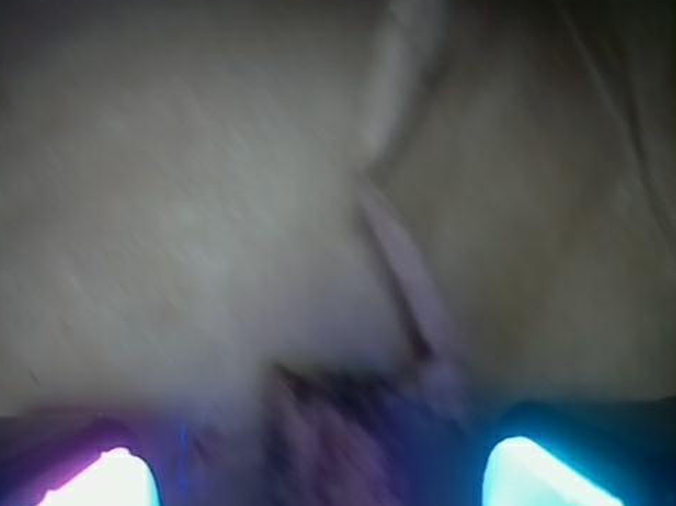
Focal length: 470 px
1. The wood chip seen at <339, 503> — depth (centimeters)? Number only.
7.7
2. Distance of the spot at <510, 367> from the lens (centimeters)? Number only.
8.2
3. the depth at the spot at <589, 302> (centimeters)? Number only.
8.5
